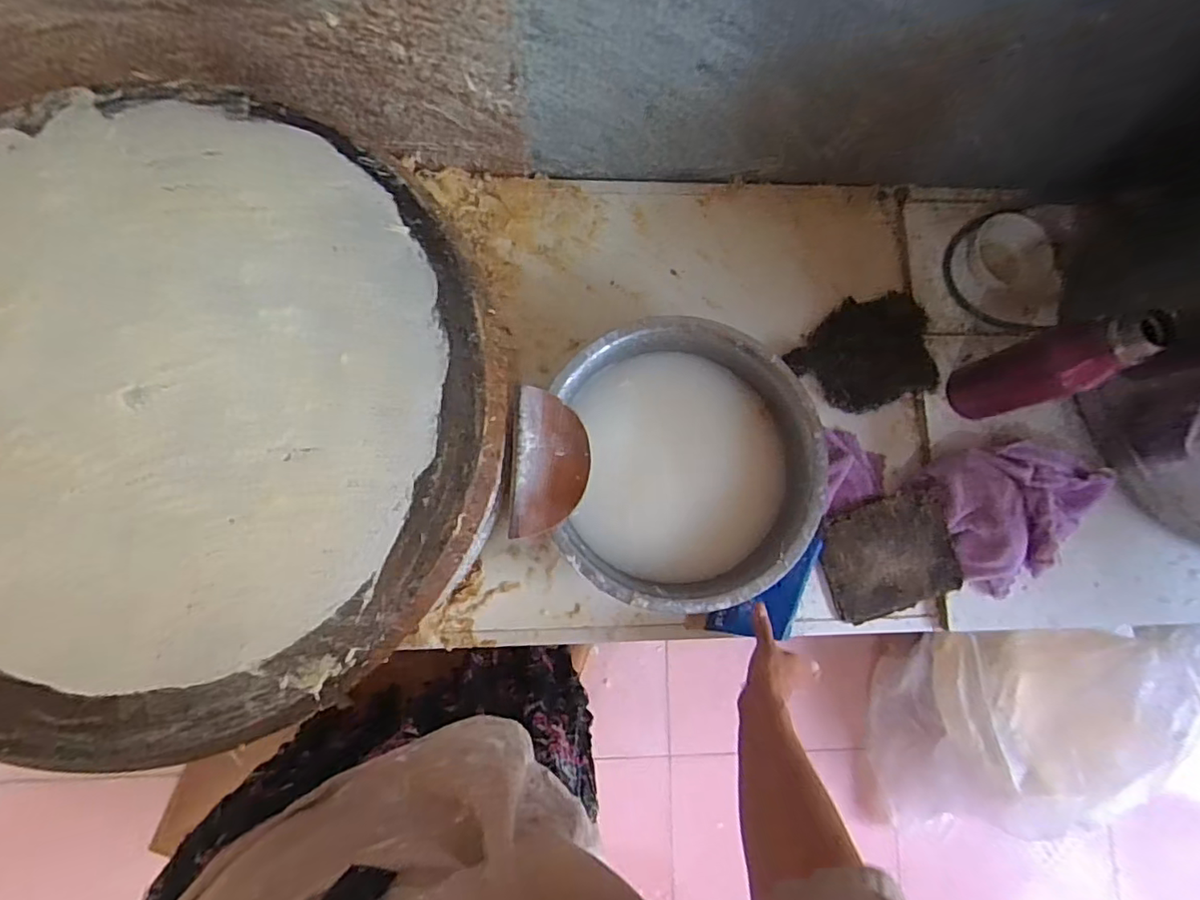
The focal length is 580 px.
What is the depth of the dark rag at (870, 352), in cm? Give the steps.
Endpoints: (784, 363), (926, 315)
Real size ≈ 20.5 cm
Apparent size = √((926 - 784)² + (363 - 315)²) = 150 px
Distance = focal length · real size / apparent size = 580 · 20.5 / 150 = 79.3 cm
